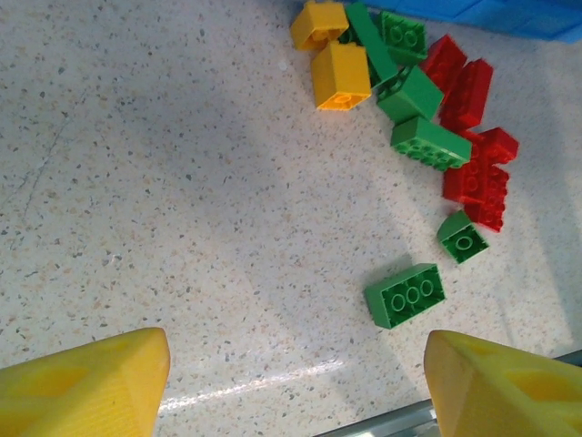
If the photo were rotated 90 degrees clockwise, which would be further left: the green brick located at (401, 296) or the yellow lego located at (322, 22)?
(A) the green brick
(B) the yellow lego
A
To get the green brick located at (401, 296) more centred, should the arm rotate the camera a bit left?
(A) yes
(B) no
B
